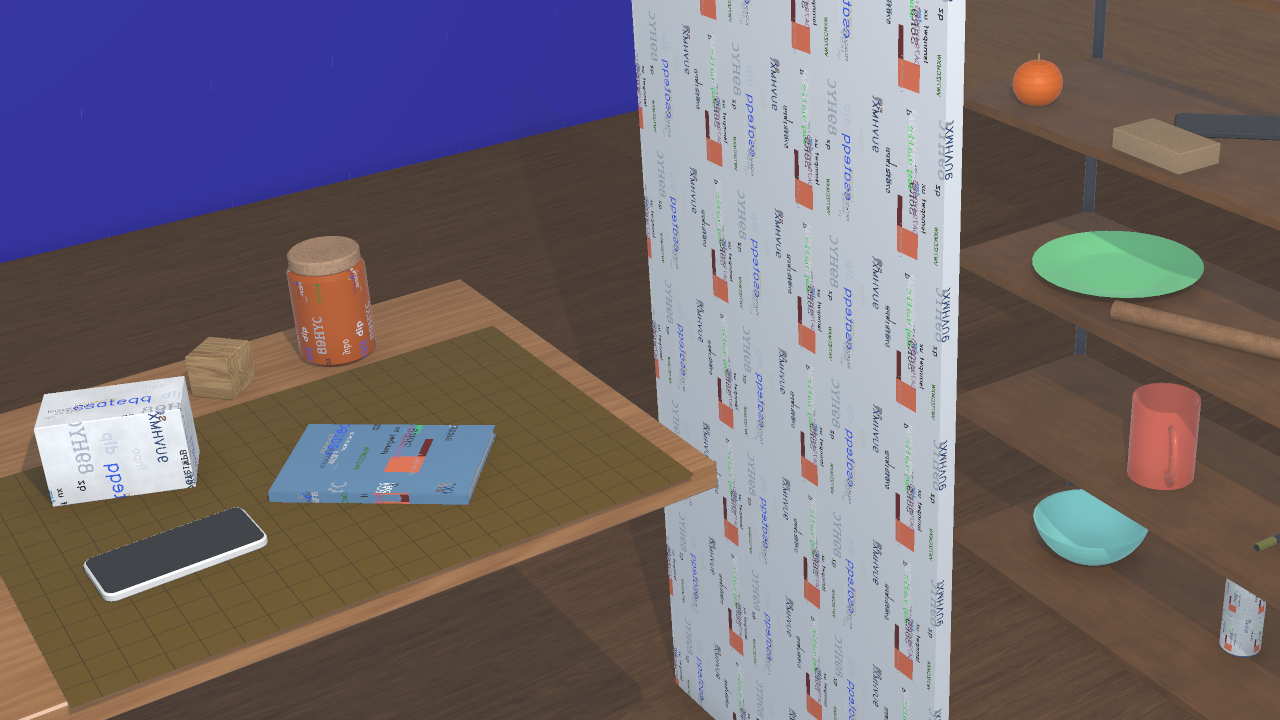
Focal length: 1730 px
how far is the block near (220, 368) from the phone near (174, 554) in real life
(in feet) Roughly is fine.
1 ft
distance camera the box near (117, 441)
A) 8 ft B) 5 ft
B
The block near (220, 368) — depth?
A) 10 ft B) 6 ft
B
